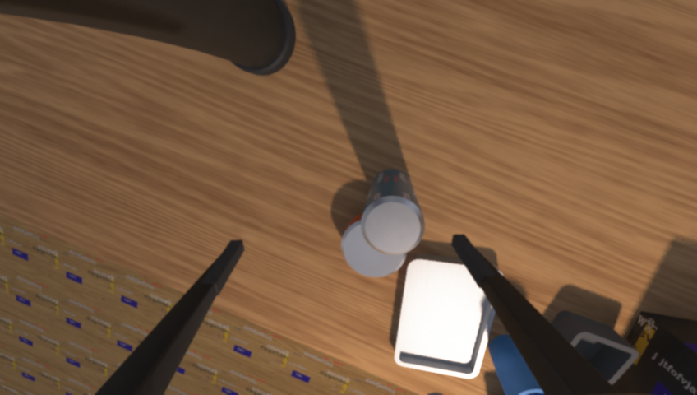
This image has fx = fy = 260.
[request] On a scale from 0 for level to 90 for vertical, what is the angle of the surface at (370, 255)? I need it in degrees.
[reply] 0°
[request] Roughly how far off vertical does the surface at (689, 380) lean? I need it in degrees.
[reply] 0°
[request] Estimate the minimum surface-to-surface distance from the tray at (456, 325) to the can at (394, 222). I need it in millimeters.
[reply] 72 mm
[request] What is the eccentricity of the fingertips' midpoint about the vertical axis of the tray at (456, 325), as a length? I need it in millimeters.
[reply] 235 mm
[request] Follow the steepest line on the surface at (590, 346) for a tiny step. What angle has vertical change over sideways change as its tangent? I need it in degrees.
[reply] 0°
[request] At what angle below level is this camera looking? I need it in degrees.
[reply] 72°
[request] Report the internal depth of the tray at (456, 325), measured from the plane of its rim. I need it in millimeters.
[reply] 11 mm
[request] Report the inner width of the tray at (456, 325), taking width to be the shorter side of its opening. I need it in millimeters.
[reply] 108 mm
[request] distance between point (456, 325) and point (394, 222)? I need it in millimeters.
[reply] 260 mm
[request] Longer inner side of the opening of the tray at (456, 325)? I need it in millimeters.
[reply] 170 mm
